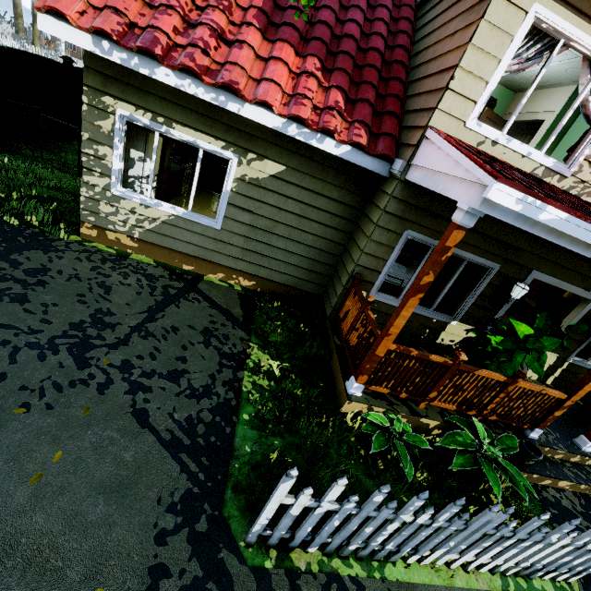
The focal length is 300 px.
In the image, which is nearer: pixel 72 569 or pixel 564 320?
pixel 72 569

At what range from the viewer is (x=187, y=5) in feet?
14.4

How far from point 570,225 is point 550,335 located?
2361 mm

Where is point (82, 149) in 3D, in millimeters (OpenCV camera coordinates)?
(-3593, -2471, 4988)

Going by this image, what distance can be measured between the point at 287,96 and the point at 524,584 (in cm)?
699

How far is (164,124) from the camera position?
4.86 meters

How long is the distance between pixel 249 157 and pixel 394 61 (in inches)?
126

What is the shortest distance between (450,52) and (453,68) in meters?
0.49

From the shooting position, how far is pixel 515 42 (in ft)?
12.4

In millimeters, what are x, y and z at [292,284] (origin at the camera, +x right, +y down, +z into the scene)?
(-70, -231, 6426)

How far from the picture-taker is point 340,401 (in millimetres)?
4320

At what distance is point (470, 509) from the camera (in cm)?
387

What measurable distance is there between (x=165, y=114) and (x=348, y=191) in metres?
3.33

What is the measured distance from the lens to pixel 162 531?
258 cm

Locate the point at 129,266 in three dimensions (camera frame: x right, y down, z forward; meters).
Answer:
(-3.08, -0.54, 5.50)

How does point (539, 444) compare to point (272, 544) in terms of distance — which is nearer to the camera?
point (272, 544)

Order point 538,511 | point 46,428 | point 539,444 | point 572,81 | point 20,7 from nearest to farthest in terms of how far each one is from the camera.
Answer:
1. point 46,428
2. point 538,511
3. point 539,444
4. point 572,81
5. point 20,7

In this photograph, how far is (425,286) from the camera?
3420 millimetres

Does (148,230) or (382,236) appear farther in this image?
(148,230)

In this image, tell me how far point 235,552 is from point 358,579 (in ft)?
3.98

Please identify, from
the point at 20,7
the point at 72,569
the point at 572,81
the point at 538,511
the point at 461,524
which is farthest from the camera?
the point at 20,7

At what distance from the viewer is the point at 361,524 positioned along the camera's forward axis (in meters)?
3.16

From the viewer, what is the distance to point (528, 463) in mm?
4422
